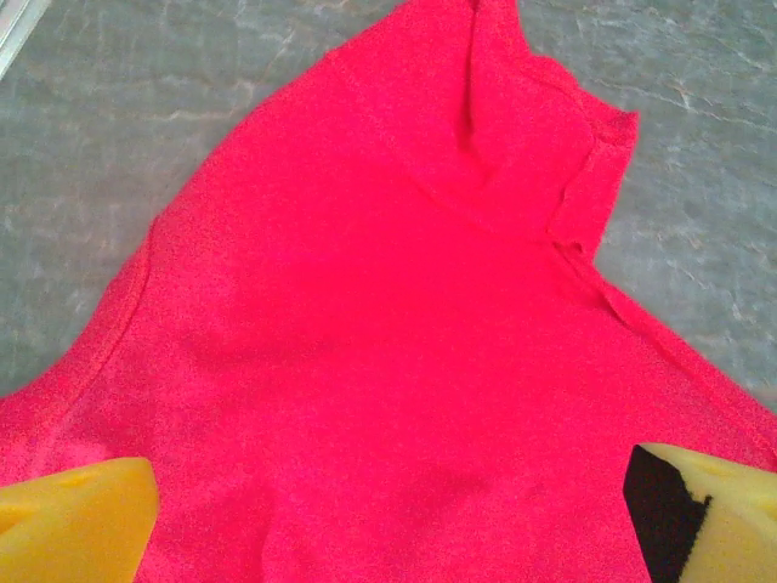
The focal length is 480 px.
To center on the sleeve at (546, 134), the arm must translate right.
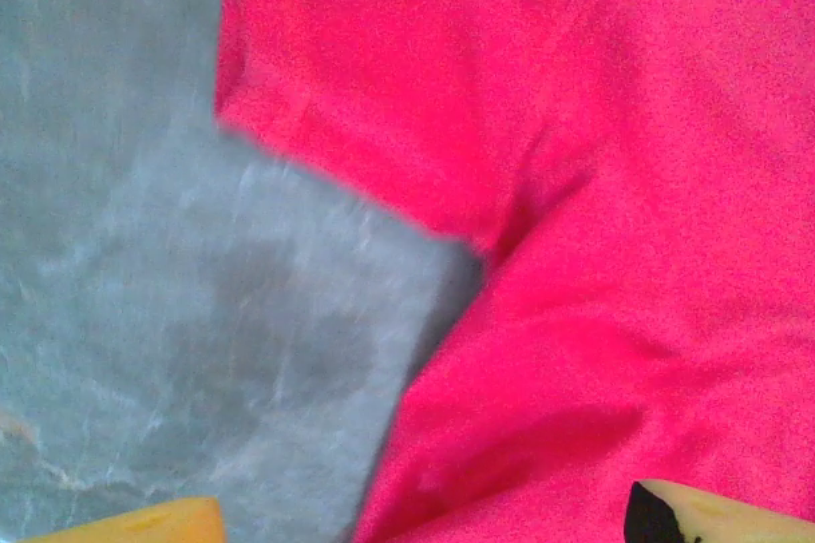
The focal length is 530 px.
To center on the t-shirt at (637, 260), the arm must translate right.
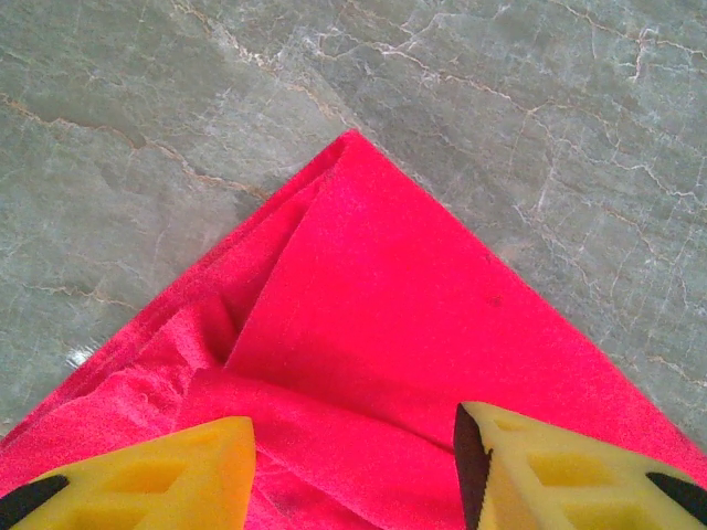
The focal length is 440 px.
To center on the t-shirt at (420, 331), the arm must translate right.
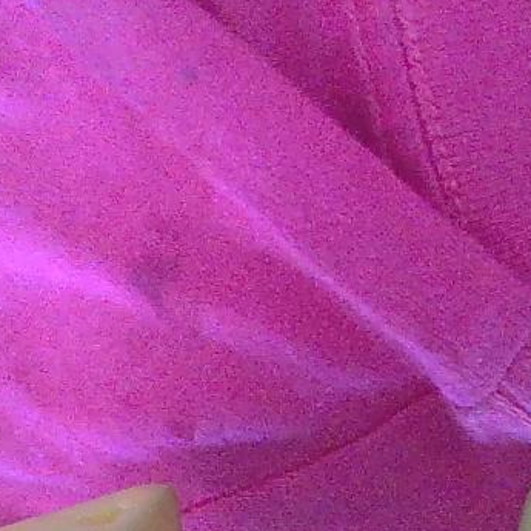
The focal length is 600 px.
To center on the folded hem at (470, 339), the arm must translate right.
